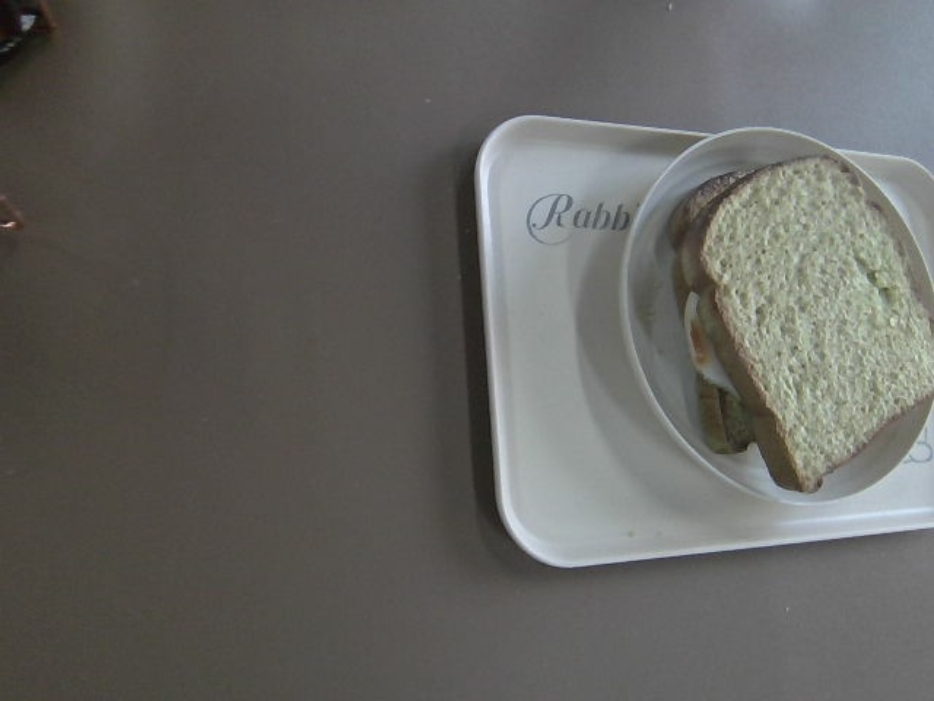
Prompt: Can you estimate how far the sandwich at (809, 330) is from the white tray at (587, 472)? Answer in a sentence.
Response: A string stretched from the white tray at (587, 472) to the sandwich at (809, 330) would measure 12.4 cm.

